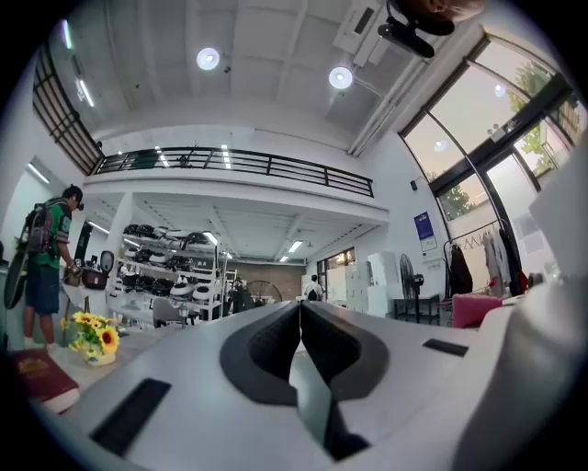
What's the range from the camera to pixel <303, 201> in meters? Roughly is fine.
~2.4 metres
Measure the straight-line distance from pixel <299, 165> to pixel <329, 290>. (Unit: meters) Roughly is fine.
~4.5 metres
Could you estimate how far pixel <329, 290> is from the camera in meters? Roughly is fine.
~5.1 metres
In three-dimensional space, how far apart are pixel <405, 303> and pixel <237, 234> in meters? Roughly is fine.
~4.6 metres
how far away is pixel <296, 166> from pixel <303, 201>
(Unit: meters) Roughly is fine.
~1.1 metres
For this photo, is pixel <405, 303> or pixel <299, 165> closer to the camera?
Pixel <405, 303>
